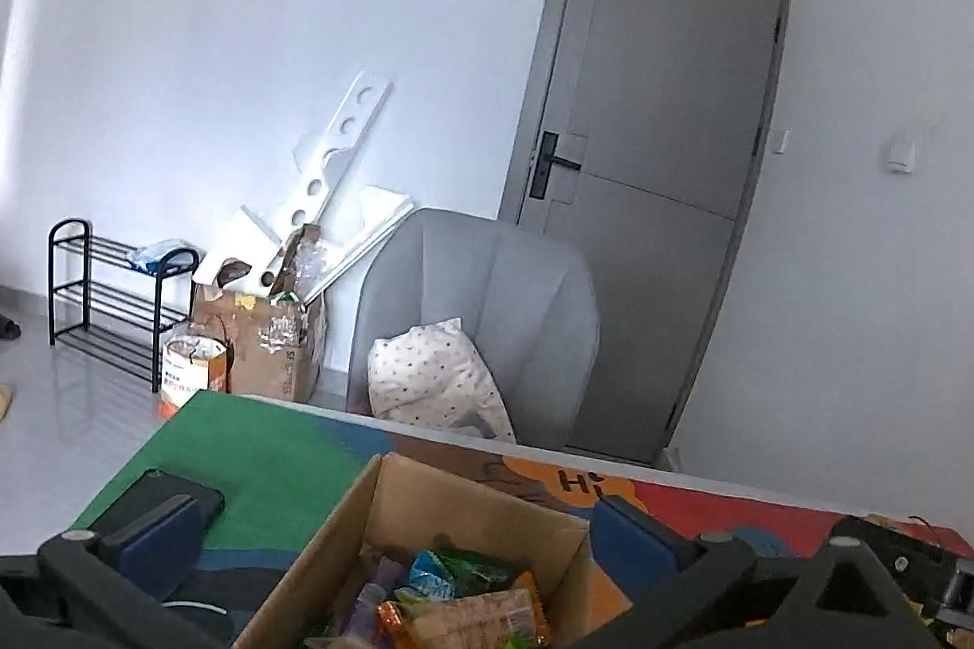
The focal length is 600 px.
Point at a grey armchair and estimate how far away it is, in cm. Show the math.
Location: (522, 295)
Edges: (360, 303), (597, 349)
Size in pixels = √((597 - 360)² + (349 - 303)²) = 241 px
Physical size ≈ 46.3 cm
Depth = focal length · physical size / size in pixels = 600 · 46.3 / 241 = 115.3 cm
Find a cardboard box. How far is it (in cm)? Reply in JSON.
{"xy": [398, 503], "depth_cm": 41.1}
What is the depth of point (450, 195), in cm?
198.0
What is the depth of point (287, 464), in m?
0.56
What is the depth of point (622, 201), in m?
1.91
